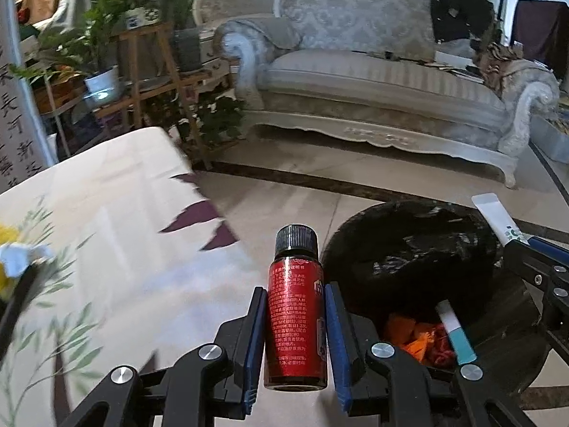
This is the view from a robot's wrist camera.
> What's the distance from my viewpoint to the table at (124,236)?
Approx. 21.7cm.
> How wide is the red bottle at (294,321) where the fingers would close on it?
Approx. 2.1cm.
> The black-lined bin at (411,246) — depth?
Approx. 33.9cm.
